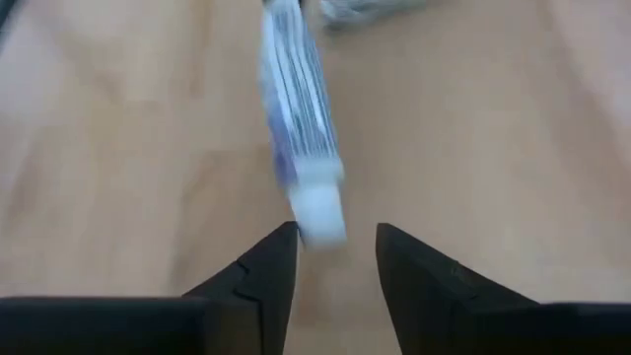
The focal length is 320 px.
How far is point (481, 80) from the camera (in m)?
0.15
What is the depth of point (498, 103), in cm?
14.7
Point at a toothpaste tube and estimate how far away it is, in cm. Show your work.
Pixel: (308, 163)
Edge pixels: (270, 129), (330, 116)
Size in the image = sqrt((330 - 270)**2 + (129 - 116)**2) = 61 px
Actual size ~ 2.1 cm
Depth = focal length * actual size / size in the image = 320 * 2.1 / 61 = 11.0 cm
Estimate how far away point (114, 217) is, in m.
0.15
